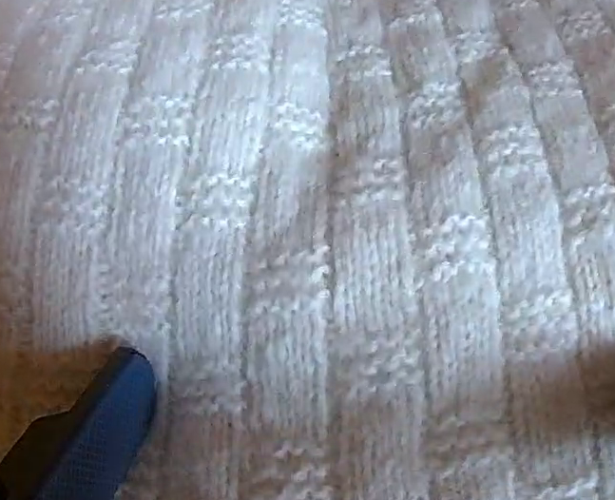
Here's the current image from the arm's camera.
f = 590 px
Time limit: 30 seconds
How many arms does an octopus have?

Eight arms

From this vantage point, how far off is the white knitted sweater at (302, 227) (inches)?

~4.6in

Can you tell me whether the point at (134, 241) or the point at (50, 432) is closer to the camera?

The point at (50, 432)

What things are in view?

A white knitted fabric and a dark blue and black gripper finger are in view.

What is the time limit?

30 seconds

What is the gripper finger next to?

The gripper finger is over a piece of pale knitted fabric.

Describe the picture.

A close-up of white ribbed knitwear with textured bands, with a dark gripper finger at the lower left and some shadows across the fabric.

